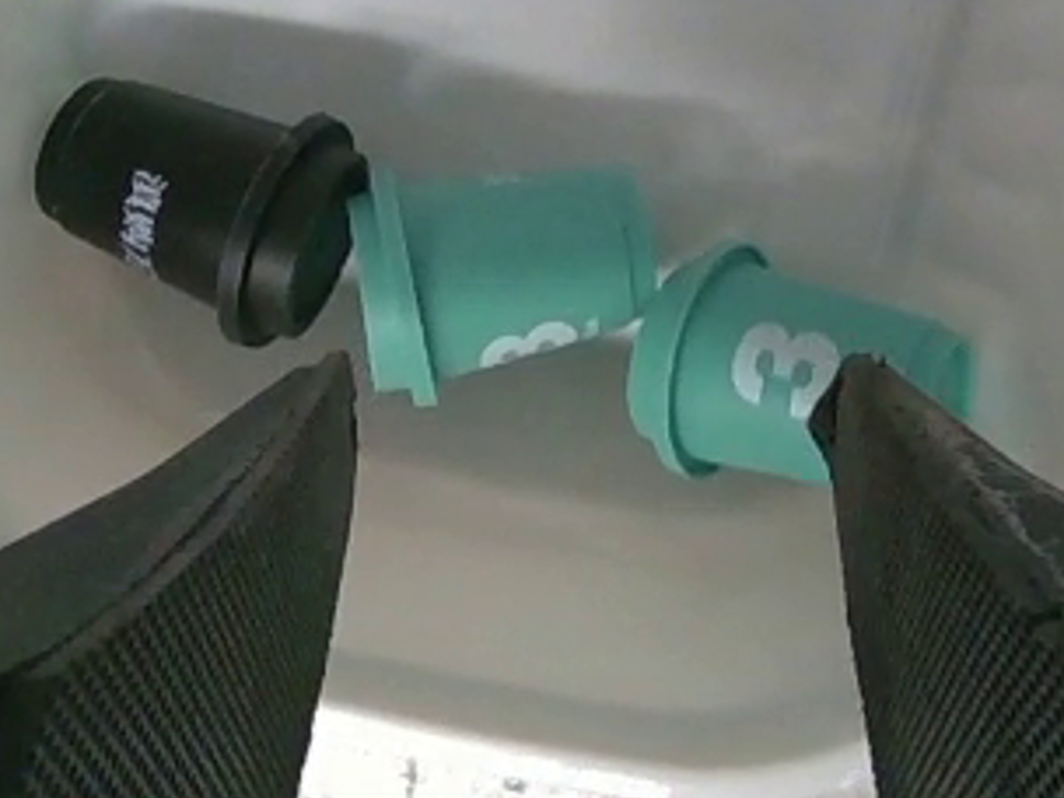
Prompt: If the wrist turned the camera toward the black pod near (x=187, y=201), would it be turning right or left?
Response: left

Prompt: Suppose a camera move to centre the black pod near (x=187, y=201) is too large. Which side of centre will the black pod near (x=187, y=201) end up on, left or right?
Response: right

